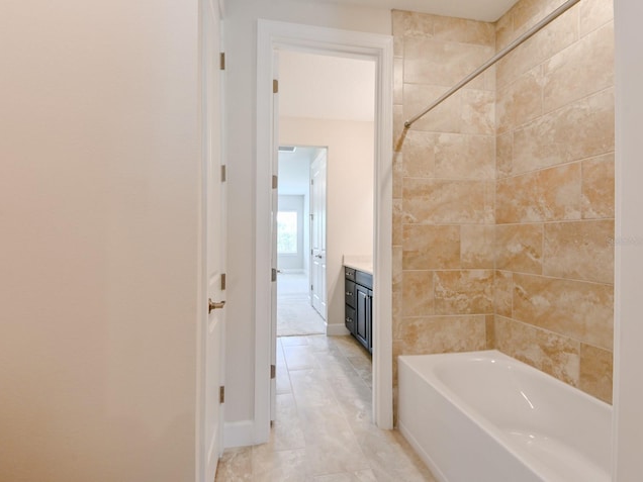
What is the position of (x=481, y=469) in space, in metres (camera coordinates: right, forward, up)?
(0.63, 1.34, -0.90)

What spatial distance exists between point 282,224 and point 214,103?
9.17 meters

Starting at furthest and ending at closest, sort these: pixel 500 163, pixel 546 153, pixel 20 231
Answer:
1. pixel 500 163
2. pixel 546 153
3. pixel 20 231

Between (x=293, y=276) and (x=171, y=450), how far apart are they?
8726 mm

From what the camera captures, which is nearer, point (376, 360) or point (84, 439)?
point (84, 439)

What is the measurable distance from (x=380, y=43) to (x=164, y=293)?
6.11ft

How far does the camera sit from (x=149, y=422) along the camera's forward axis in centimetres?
103

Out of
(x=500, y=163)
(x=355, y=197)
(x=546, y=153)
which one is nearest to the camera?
(x=546, y=153)

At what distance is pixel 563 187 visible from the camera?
1710 mm

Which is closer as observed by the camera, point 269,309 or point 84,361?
point 84,361

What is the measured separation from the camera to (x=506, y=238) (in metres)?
2.10

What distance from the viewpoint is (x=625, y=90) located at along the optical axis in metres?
0.67

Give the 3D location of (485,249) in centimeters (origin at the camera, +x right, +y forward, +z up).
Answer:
(106, 218, -5)

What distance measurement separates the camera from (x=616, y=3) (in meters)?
0.69

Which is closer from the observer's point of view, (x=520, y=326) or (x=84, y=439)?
(x=84, y=439)

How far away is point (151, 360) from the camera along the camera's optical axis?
103 cm

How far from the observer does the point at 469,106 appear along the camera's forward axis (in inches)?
84.1

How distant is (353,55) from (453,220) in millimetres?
1188

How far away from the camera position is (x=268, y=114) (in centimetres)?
191

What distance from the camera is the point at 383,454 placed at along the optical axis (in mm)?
1844

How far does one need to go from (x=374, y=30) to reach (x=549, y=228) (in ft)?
4.97

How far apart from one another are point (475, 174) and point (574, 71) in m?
0.69

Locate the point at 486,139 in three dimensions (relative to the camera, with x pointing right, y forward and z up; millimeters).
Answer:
(1060, 2164, 648)
